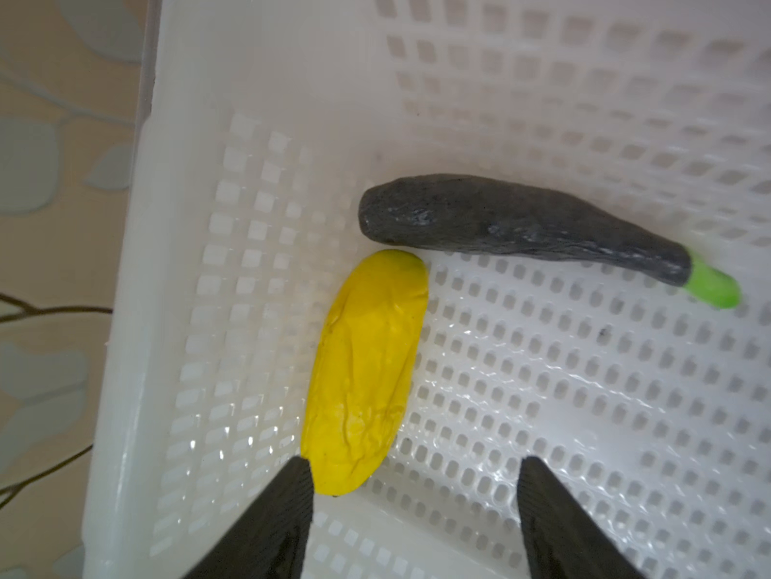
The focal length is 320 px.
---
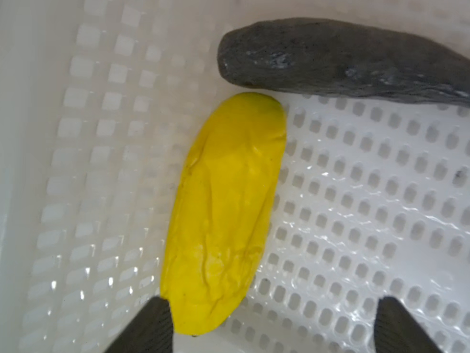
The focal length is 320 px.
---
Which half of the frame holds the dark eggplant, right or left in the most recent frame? right
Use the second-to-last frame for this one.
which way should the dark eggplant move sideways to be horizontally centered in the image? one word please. left
